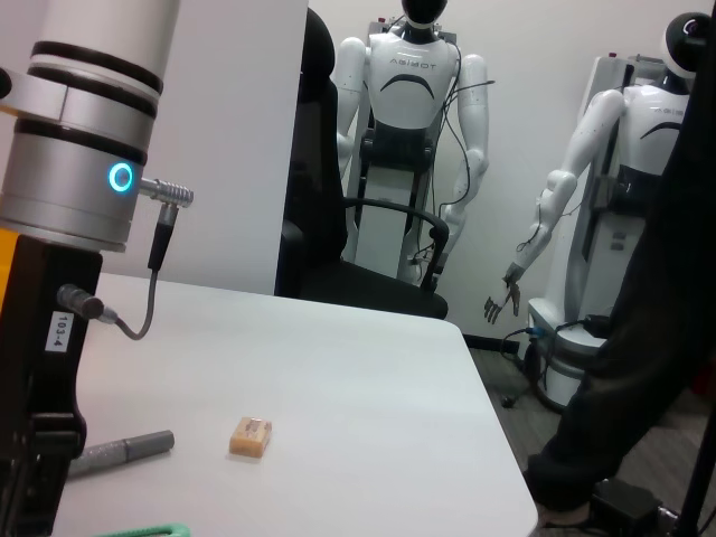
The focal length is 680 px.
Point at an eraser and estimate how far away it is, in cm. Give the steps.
Pixel: (250, 436)
Opposite edges: (233, 434), (268, 441)
Apparent size = sqrt((268 - 233)^2 + (441 - 434)^2) = 36 px
Physical size: about 2.4 cm
Depth = focal length * physical size / apparent size = 680 * 2.4 / 36 = 45.3 cm
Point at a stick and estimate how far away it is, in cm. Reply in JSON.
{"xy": [121, 450], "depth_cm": 42.5}
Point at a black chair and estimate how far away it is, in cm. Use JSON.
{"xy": [335, 224], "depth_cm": 207.0}
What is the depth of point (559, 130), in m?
2.759
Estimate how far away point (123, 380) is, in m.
0.547
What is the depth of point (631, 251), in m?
2.612
